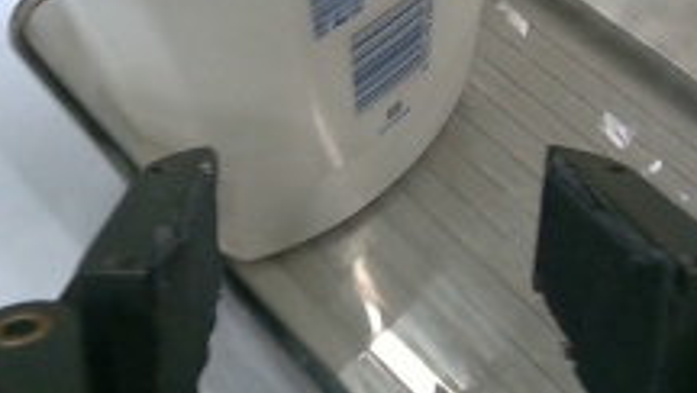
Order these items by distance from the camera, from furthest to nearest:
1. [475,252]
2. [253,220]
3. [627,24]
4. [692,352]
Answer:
[627,24]
[475,252]
[253,220]
[692,352]

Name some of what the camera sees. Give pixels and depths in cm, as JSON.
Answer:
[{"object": "tray", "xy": [640, 143], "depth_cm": 20.7}]

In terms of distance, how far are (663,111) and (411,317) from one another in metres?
0.099

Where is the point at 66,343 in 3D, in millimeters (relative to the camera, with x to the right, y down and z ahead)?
(-27, 14, 66)

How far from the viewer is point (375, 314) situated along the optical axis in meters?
0.188

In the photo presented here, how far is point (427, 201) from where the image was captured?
20.1 centimetres

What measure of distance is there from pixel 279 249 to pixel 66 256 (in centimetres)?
6.2

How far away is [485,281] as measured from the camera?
0.191 m

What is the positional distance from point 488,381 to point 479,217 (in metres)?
0.045

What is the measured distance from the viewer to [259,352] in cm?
18.5

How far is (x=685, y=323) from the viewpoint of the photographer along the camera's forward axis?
0.240ft

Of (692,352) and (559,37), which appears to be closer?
(692,352)

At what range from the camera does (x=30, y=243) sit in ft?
0.655

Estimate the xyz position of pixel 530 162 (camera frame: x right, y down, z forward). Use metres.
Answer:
(0.053, -0.010, 0.205)

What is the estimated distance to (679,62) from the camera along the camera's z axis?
21.5cm

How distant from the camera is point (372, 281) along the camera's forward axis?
0.192 meters

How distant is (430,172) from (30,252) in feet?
0.386
